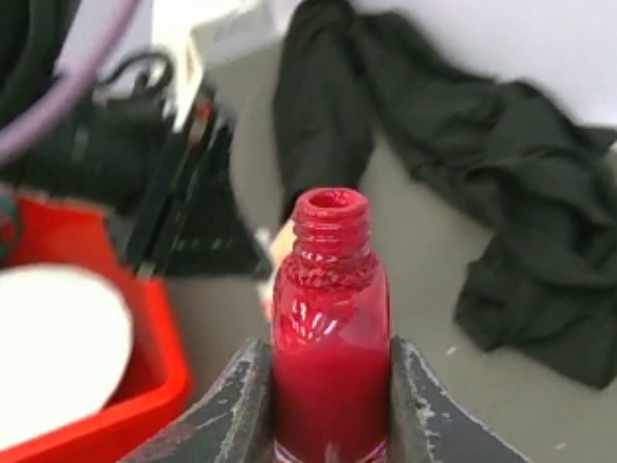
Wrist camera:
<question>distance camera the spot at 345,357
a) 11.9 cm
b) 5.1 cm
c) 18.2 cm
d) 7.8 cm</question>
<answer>a) 11.9 cm</answer>
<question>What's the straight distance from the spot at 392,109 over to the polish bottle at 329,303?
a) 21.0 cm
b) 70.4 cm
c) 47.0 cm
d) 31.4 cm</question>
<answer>b) 70.4 cm</answer>
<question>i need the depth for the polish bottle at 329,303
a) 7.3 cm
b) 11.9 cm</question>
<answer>b) 11.9 cm</answer>
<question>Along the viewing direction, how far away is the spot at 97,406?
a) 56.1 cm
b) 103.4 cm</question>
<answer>a) 56.1 cm</answer>
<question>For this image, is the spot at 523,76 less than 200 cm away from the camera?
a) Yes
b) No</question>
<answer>a) Yes</answer>
